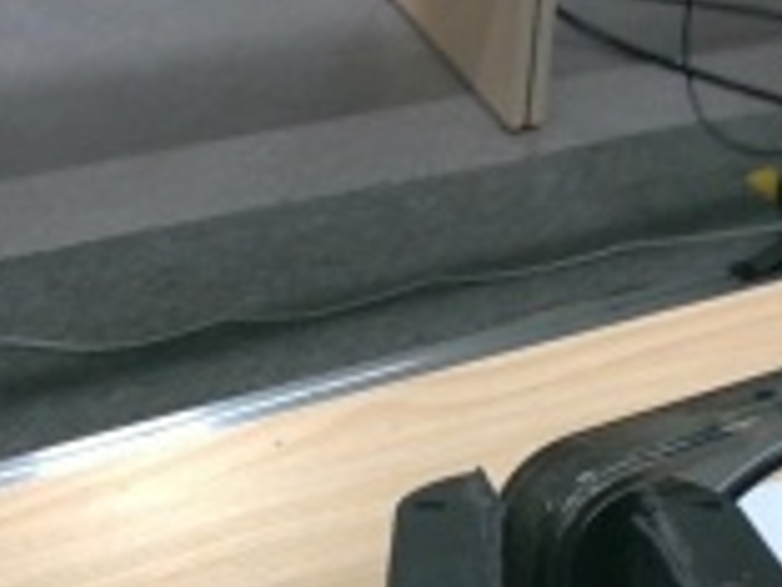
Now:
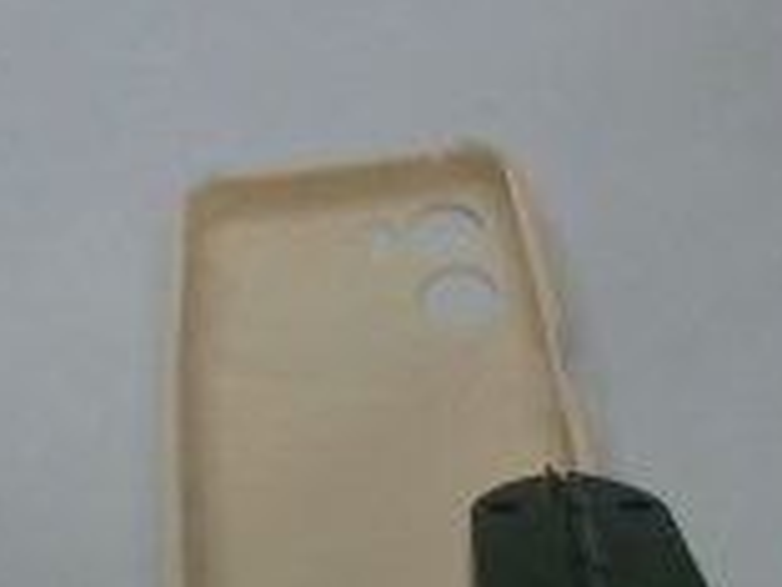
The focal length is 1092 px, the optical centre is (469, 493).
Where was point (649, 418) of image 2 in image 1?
out of view
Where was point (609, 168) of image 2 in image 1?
out of view
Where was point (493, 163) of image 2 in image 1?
out of view
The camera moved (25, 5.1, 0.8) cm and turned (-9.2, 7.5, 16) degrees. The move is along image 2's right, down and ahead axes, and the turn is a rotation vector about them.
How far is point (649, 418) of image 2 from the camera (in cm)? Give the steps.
In image 1: out of view, so can't triangulate
Depth by eye ≈ 22.8 cm
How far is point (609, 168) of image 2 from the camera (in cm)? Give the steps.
In image 1: out of view, so can't triangulate
Depth by eye ≈ 27.0 cm
